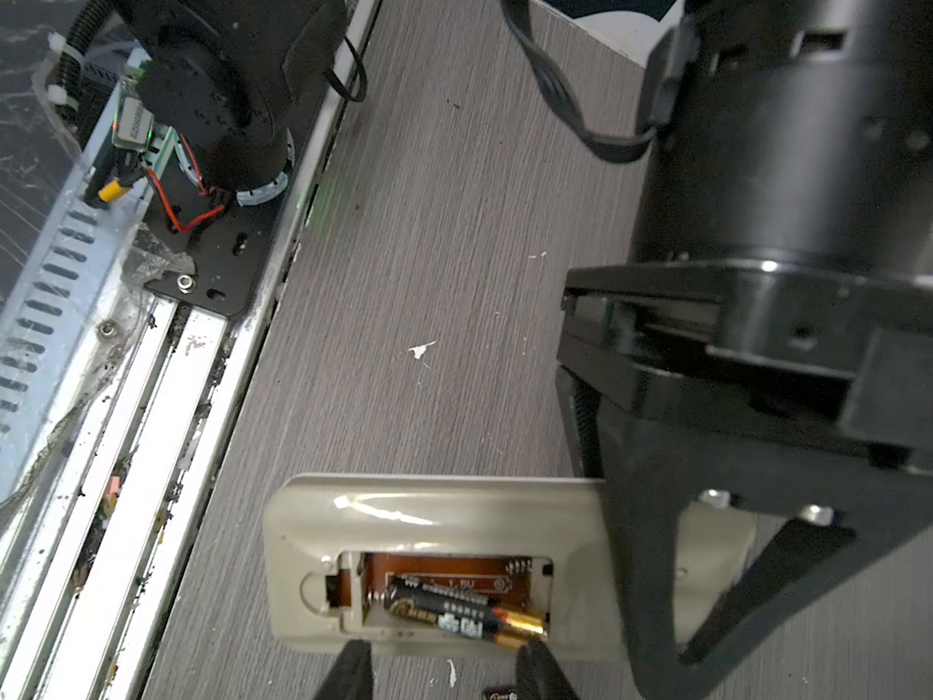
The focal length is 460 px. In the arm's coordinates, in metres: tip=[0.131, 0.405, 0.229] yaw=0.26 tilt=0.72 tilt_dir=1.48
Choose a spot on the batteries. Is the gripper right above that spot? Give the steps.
Batteries: at (461, 614)
Where the gripper would land: (411, 627)
Gap right in the picture ≈ 0.012 m
Gap up in the picture ≈ 0.004 m
Picture right, in the arm's axes = (cos(yaw), sin(yaw)) = (cos(0.26), sin(0.26)) = (0.966, 0.257)
Picture up, in the arm's axes = (-sin(yaw), cos(yaw)) = (-0.257, 0.966)
Move = gap right × picture right + gap up × picture up = 0.012 × (0.966, 0.257) + 0.004 × (-0.257, 0.966) = (0.011, 0.007) m
New position = tip + move = (0.131, 0.405) + (0.011, 0.007) = (0.142, 0.412) m
Length of the move = √(0.011² + 0.007²) = 0.013 m
Lined up (within 0.02 m)? 0.013 < 0.02, so yes
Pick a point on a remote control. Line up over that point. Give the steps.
Remote control: at (425, 513)
Where the gripper would land: (411, 627)
Gap right in the picture ≈ 0.002 m
Gap up in the picture ≈ 0.027 m
Picture right, in the arm's axes = (cos(yaw), sin(yaw)) = (cos(0.26), sin(0.26)) = (0.966, 0.257)
Picture up, in the arm's axes = (-sin(yaw), cos(yaw)) = (-0.257, 0.966)
Move = gap right × picture right + gap up × picture up = 0.002 × (0.966, 0.257) + 0.027 × (-0.257, 0.966) = (-0.005, 0.027) m
New position = tip + move = (0.131, 0.405) + (-0.005, 0.027) = (0.126, 0.432) m
Length of the move = √((-0.005)² + 0.027²) = 0.027 m
Lined up already (within 0.02 m)? 0.027 ≥ 0.02, so no
